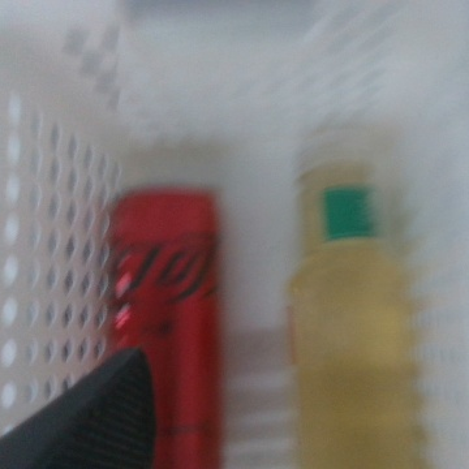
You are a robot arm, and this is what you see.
**If a robot asked for the leftmost of the dustbin at (54, 196) and the red can at (166, 313) picked the dustbin at (54, 196), did it make a mistake?**
No

**If you edit the photo so the dustbin at (54, 196) and the red can at (166, 313) trade places, would the dustbin at (54, 196) then be on the left or right of the red can at (166, 313)?**
Right

